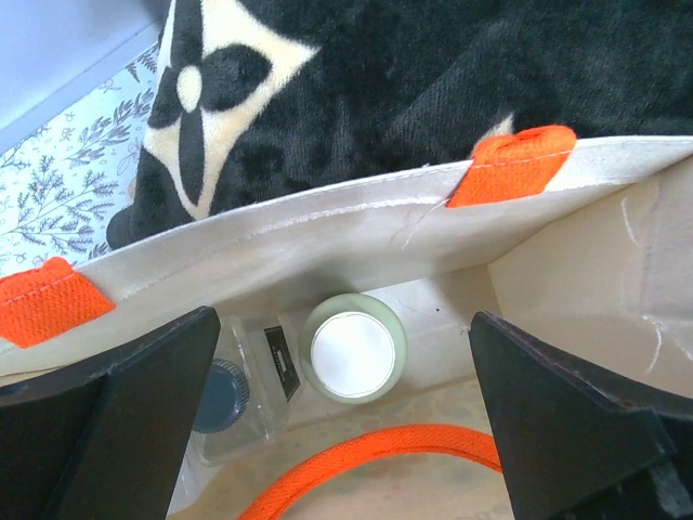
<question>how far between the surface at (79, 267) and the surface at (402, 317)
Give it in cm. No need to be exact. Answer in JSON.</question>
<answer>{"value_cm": 28}</answer>
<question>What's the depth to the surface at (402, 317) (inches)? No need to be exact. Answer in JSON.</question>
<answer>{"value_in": 15}</answer>
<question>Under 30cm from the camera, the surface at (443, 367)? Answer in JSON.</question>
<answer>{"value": false}</answer>
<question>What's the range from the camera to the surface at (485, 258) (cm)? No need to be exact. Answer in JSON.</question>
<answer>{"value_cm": 35}</answer>
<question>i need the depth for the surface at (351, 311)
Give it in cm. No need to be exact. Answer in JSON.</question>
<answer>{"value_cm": 25}</answer>
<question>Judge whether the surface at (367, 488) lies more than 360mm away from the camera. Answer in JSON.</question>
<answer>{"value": false}</answer>
